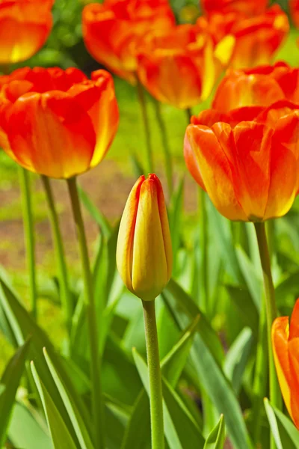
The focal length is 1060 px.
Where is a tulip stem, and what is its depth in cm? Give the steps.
Position in the image: (90, 319)
Endpoints: (74, 177), (103, 447)
Apparent size = √((103 - 74)² + (447 - 177)²) = 272 px
Actual size ≈ 16.4 cm
Distance from the camera = focal length × actual size / apparent size = 1060 × 16.4 / 272 = 63.9 cm
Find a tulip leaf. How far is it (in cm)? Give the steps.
Position in the image: (208, 365)
Endpoints: (171, 280), (246, 447)
Apparent size = √((246 - 171)² + (447 - 280)²) = 183 px
Actual size ≈ 11.1 cm
Distance from the camera = focal length × actual size / apparent size = 1060 × 11.1 / 183 = 64.3 cm
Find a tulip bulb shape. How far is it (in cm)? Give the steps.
Position in the image: (145, 240)
Endpoints: (143, 176), (145, 300)
Apparent size = √((145 - 143)² + (300 - 176)²) = 124 px
Actual size ≈ 5.4 cm
Distance from the camera = focal length × actual size / apparent size = 1060 × 5.4 / 124 = 46.2 cm
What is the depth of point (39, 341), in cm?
64.0
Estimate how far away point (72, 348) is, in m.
0.777
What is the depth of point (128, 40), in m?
0.795
